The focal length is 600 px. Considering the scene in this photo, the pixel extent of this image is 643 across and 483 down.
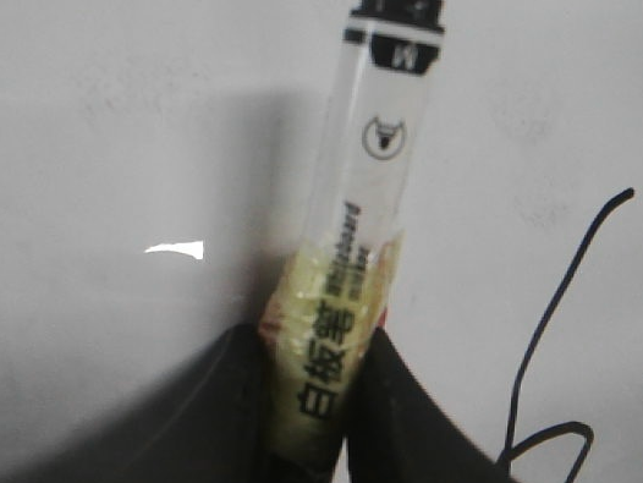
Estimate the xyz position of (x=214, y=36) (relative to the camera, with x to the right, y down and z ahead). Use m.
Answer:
(-0.018, -0.035, 0.100)

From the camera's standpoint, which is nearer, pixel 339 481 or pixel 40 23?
pixel 40 23

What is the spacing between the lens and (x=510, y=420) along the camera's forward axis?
14.9cm

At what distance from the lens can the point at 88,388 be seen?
101 millimetres

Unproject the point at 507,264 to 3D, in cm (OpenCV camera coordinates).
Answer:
(4.2, 0.5, 13.8)

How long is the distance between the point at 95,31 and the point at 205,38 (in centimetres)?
1.7

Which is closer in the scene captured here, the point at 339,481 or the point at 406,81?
the point at 406,81

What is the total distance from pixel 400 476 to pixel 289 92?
2.62 inches

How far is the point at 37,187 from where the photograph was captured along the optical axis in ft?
0.313

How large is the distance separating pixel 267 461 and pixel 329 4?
79 mm

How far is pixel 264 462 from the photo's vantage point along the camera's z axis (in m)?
0.096

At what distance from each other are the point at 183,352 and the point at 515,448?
3.50 inches

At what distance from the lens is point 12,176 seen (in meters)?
0.094

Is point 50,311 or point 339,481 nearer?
point 50,311

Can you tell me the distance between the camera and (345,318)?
96 millimetres

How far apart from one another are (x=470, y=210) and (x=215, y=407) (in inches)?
2.83

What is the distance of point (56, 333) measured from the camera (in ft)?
0.319

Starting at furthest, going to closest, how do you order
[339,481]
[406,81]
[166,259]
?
[339,481], [166,259], [406,81]

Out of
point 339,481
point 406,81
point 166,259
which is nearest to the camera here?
point 406,81

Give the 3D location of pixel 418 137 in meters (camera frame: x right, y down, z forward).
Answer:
(0.020, -0.021, 0.121)

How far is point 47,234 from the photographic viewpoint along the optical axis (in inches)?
3.84

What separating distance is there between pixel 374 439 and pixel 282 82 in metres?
0.061

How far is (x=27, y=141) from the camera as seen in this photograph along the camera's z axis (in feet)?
0.306
